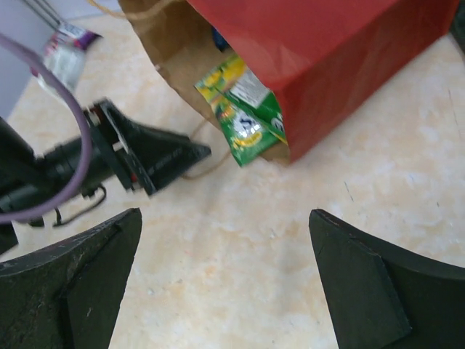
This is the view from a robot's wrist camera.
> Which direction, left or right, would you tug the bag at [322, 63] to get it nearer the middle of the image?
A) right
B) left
B
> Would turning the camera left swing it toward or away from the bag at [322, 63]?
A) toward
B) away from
B
